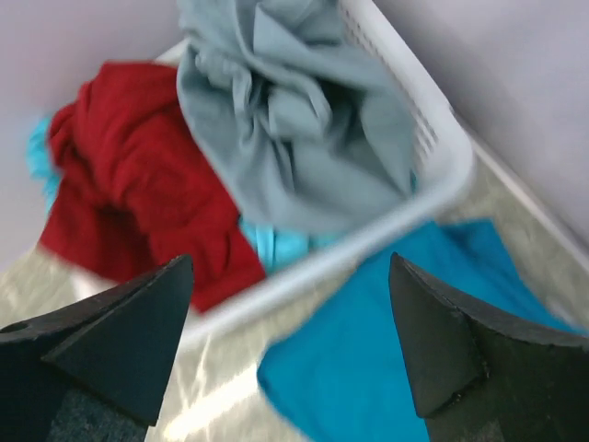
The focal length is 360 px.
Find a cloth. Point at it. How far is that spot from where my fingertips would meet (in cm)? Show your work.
Where the fingertips would meet: at (289, 264), depth ≈ 14.9 cm
Cloth: at (299, 119), depth ≈ 27.9 cm
Forward = object depth − fingertip depth = 27.9 − 14.9 = 13.0 cm
Right of the fingertips ≈ 0.3 cm
Down from the fingertips ≈ -9.6 cm
Total distance = √(forward² + right² + down²) = √(13.0² + 0.3² + (-9.6)²) = 16.2 cm
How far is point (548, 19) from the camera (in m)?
0.230
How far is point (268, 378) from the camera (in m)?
0.327
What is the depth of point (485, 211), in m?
0.352
